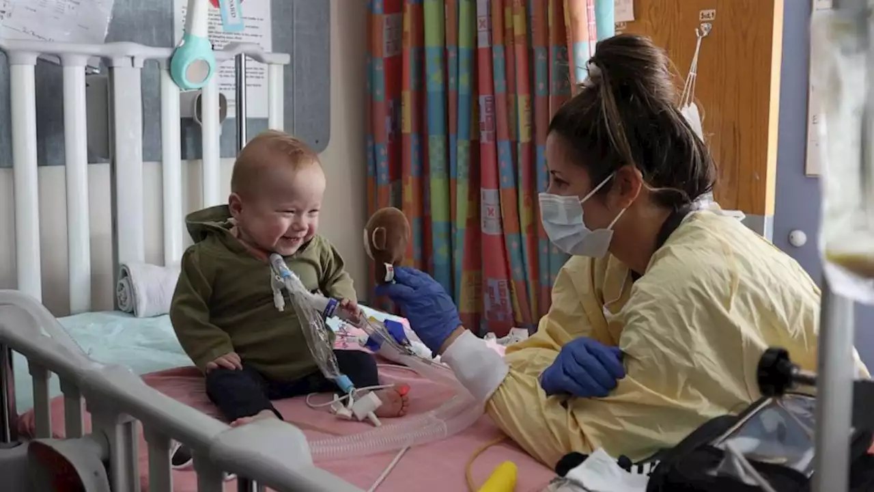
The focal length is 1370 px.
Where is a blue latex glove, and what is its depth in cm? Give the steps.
Pixel: (423, 305)
Edge pixels: (394, 268), (448, 337)
Span in the image = sqrt((448 - 394)^2 + (337 - 268)^2) = 88 px
Actual span: about 15.0 cm
Depth = focal length * actual span / span in the image = 1370 * 15.0 / 88 = 233.5 cm
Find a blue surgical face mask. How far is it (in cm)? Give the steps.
Pixel: (574, 224)
Edge pixels: (539, 196), (608, 249)
Span in the image = sqrt((608 - 539)^2 + (249 - 196)^2) = 87 px
Actual span: about 14.9 cm
Depth = focal length * actual span / span in the image = 1370 * 14.9 / 87 = 234.6 cm
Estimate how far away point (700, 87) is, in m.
2.93
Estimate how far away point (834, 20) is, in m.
1.28
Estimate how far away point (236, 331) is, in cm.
252.7
